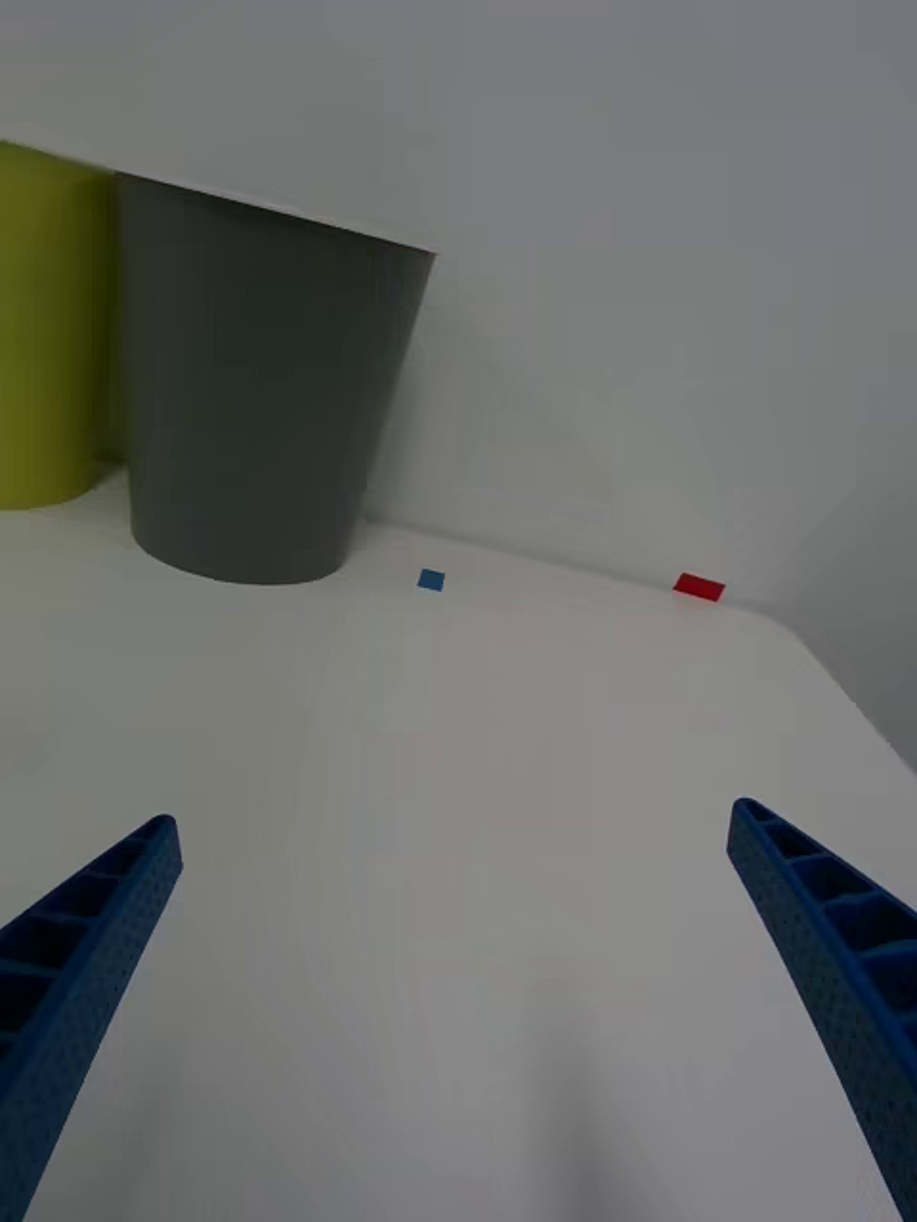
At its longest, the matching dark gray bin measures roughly 22.6 centimeters.
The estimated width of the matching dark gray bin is 16.1 centimeters.
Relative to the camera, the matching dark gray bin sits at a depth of 43.8 centimeters.
